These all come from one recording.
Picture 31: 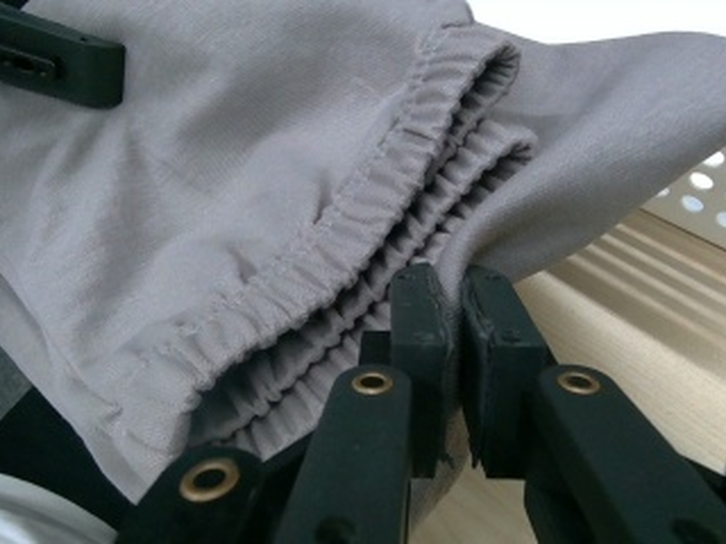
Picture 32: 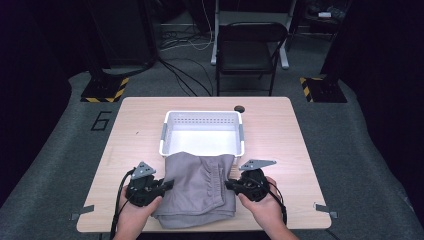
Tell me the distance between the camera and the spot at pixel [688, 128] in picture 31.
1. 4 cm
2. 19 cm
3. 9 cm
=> 3
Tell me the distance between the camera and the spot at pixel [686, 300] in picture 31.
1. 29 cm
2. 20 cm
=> 2
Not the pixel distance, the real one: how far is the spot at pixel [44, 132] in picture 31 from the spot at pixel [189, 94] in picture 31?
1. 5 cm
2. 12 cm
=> 1
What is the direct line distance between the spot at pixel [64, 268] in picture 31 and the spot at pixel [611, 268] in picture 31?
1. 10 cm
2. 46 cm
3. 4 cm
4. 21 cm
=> 4
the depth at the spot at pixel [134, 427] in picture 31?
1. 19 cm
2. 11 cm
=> 2
